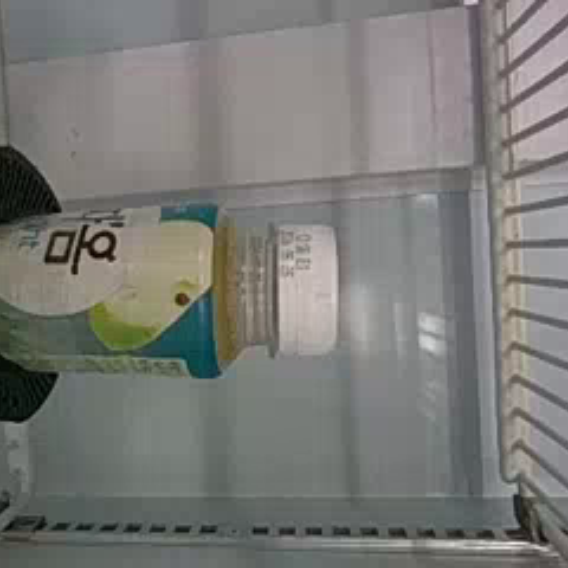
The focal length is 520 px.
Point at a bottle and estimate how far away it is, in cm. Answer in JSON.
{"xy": [143, 289], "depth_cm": 13.8}
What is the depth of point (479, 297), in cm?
29.3
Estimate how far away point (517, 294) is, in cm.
25.6
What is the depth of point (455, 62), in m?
0.270
